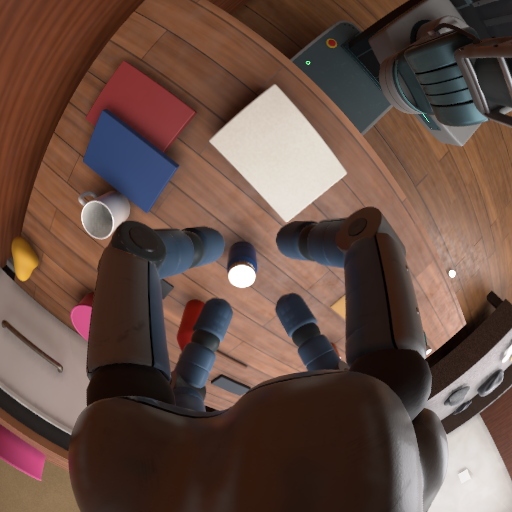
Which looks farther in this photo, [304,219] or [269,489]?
[304,219]

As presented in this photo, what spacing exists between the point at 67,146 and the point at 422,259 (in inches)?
41.49

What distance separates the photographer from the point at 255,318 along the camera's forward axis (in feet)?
2.35

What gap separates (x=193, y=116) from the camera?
0.45 m

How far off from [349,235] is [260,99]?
391 mm

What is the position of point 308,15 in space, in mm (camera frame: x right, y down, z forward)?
(272, -1244, 816)

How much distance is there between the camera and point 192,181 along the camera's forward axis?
52.2 centimetres

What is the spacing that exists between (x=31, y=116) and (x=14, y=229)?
0.48 metres

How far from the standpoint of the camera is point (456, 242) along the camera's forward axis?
4.859 feet

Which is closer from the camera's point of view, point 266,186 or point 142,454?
point 142,454

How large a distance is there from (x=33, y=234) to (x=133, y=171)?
1.511 feet

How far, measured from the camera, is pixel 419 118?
0.40 m

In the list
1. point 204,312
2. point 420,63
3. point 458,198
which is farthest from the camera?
point 458,198

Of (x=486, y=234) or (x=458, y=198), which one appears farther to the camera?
(x=486, y=234)

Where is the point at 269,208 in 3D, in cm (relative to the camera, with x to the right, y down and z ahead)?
(3.1, -11.0, 56.0)

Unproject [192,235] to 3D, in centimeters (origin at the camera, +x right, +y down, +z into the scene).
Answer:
(-3.1, -1.0, 11.6)

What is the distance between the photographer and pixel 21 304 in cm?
61.0

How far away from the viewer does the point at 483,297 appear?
1814mm

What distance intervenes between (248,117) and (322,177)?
17.7 centimetres

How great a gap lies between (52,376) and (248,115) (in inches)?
37.50

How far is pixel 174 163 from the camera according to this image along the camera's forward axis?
0.45 metres

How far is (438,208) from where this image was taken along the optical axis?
1.35 m

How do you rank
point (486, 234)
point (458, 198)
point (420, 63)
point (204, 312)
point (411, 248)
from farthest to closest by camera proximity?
point (486, 234), point (458, 198), point (411, 248), point (420, 63), point (204, 312)
